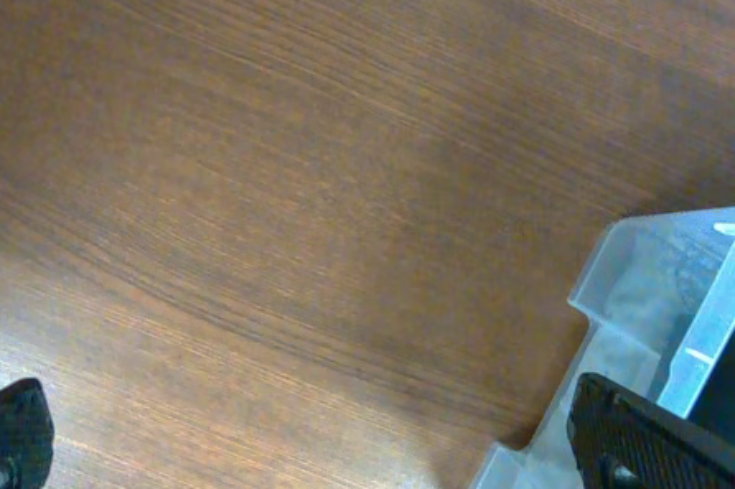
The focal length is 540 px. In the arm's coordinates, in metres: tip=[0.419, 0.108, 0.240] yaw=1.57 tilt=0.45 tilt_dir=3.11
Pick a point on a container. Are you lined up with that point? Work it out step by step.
Container: at (688, 265)
Going straight down, the gripper lands at: (305, 266)
Gap right in the picture ≈ 0.192 m
Gap up in the picture ≈ 0.010 m
Picture right, in the arm's axes = (cos(yaw), sin(yaw)) = (cos(1.57), sin(1.57)) = (0.001, 1.000)
Picture up, in the arm's axes = (-sin(yaw), cos(yaw)) = (-1.000, 0.001)
Move = gap right * picture right + gap up * picture up = 0.192 * (0.001, 1.000) + 0.010 * (-1.000, 0.001) = (-0.010, 0.192) m
Goal = tip + move = (0.419, 0.108) + (-0.010, 0.192) = (0.409, 0.300) m
Length of the move = sqrt((-0.010)^2 + 0.192^2) = 0.192 m
Lined up (within 0.02 m)? 0.192 >= 0.02, so no
